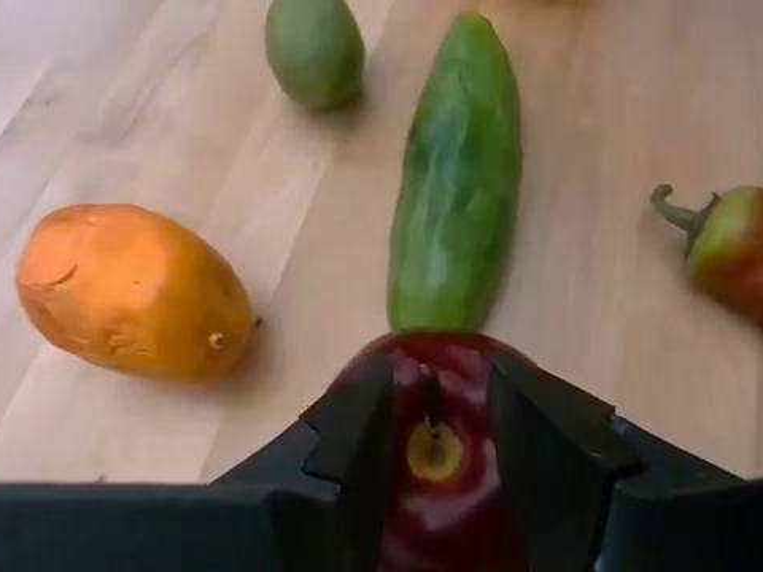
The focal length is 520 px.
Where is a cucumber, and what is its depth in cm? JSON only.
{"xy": [453, 223], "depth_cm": 17.9}
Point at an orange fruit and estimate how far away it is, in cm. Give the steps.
Location: (132, 293)
Edge pixels: (22, 251), (249, 333)
Size in pixels = sqrt((249 - 22)^2 + (333 - 251)^2) = 241 px
True size: about 8.0 cm
Distance = focal length * true size / size in pixels = 520 * 8.0 / 241 = 17.3 cm
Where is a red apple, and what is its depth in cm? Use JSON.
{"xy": [450, 533], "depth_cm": 10.3}
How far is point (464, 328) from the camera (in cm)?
18.0
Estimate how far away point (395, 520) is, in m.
0.105
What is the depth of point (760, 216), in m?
0.173
